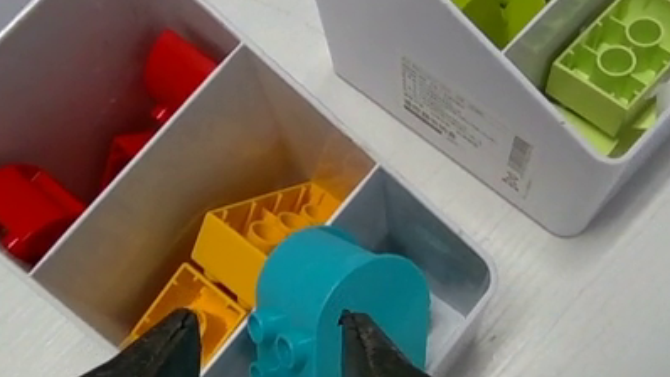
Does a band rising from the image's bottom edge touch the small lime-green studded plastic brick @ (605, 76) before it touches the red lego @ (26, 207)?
no
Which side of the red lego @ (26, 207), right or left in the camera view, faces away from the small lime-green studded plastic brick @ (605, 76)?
left
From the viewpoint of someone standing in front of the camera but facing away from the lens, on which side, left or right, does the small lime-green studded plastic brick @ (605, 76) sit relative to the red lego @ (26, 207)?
right
